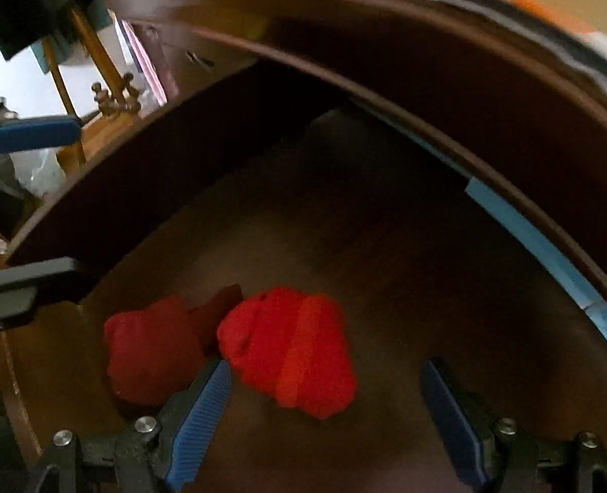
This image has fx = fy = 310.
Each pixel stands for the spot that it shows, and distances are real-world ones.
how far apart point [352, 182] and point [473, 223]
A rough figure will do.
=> 9 cm
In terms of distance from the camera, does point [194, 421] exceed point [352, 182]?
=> No
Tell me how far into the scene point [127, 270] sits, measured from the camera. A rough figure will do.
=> 20 cm
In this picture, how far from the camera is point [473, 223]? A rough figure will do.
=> 18 cm
